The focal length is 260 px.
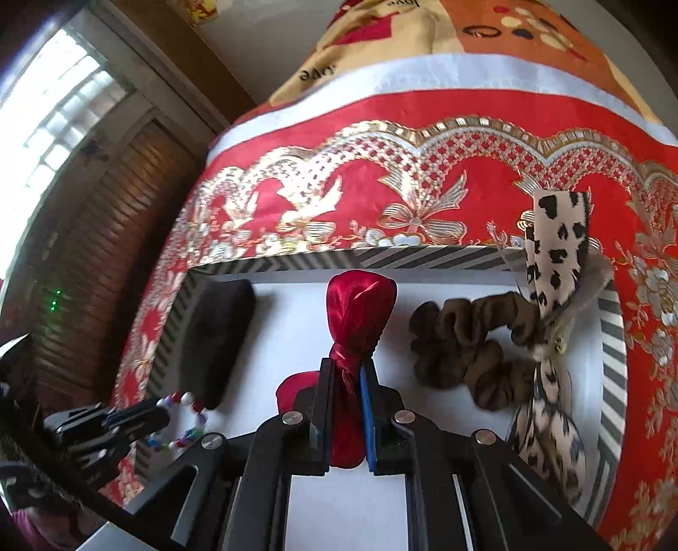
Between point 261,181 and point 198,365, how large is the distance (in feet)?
0.680

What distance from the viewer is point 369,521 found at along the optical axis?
0.351ft

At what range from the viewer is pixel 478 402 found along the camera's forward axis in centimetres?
10.0

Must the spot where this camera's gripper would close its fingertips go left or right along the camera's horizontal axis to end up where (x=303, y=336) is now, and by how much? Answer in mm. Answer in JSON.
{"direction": "left", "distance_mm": 27}

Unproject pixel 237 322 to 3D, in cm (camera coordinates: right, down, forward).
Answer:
(-8.1, 1.7, 19.3)

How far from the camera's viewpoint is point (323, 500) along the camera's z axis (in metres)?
0.123

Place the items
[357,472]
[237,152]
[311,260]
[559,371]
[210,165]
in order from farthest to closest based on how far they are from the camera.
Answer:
[210,165] → [237,152] → [311,260] → [357,472] → [559,371]

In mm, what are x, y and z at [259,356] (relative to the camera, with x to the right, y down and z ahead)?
(-62, 42, 188)

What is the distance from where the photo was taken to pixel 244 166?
0.946ft

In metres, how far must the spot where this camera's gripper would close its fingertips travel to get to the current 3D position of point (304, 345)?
0.053

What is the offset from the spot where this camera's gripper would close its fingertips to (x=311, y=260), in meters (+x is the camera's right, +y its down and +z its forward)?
(-0.021, -0.062, 0.038)

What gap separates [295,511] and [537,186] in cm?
27.9

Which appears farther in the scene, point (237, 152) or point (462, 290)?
point (237, 152)

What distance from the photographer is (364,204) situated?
0.670ft

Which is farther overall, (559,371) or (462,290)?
(462,290)

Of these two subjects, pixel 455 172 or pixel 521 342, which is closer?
pixel 521 342

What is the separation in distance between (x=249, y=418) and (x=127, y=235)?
0.510 m

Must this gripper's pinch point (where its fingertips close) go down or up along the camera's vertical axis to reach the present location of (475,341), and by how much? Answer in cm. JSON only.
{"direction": "up", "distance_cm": 1.9}

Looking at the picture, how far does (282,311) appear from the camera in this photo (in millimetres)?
196

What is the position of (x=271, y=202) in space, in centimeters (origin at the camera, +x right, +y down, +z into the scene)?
(-7.3, -10.3, 25.4)

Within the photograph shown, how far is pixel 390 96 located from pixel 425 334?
0.217 m

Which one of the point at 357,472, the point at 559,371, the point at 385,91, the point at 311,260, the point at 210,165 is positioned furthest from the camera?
the point at 210,165

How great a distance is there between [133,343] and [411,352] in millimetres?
406

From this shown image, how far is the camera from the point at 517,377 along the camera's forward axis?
0.308ft

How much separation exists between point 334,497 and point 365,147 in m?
0.262

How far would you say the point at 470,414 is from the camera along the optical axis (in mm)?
113

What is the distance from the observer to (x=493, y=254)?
0.112m
